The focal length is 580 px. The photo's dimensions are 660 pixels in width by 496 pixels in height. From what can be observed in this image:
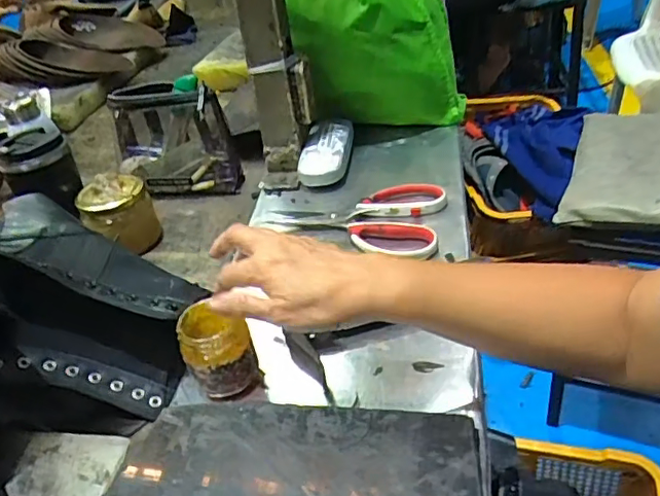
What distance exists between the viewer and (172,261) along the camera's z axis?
697 mm

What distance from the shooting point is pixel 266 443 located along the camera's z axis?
41.4 centimetres

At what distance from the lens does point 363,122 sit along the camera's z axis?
0.856m

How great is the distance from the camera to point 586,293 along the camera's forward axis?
0.397m

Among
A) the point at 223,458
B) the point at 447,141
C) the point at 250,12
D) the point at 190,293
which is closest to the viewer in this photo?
the point at 223,458

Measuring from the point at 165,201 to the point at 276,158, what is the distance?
17.4 cm

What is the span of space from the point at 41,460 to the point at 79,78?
0.916 m

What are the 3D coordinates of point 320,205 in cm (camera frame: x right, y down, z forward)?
(-1.2, -5.4, 72.8)

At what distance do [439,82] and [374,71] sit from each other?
0.363 ft

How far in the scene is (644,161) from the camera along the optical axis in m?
1.064

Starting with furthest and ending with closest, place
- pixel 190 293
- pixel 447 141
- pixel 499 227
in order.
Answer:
pixel 499 227 → pixel 447 141 → pixel 190 293

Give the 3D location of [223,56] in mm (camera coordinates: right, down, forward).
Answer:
(-209, -376, 1117)

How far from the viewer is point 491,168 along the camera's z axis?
158.0cm

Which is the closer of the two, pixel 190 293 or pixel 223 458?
pixel 223 458

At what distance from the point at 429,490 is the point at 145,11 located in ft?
4.428

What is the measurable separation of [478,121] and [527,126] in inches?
5.62

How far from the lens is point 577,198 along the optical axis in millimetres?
1001

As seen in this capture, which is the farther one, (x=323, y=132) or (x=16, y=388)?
(x=323, y=132)

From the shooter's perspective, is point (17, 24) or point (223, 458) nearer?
point (223, 458)

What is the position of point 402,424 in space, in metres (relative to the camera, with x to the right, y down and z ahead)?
(0.051, 0.125, 0.417)

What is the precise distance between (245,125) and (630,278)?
0.653m

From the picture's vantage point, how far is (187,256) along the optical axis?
0.703m

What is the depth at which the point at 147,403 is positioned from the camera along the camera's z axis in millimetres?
510
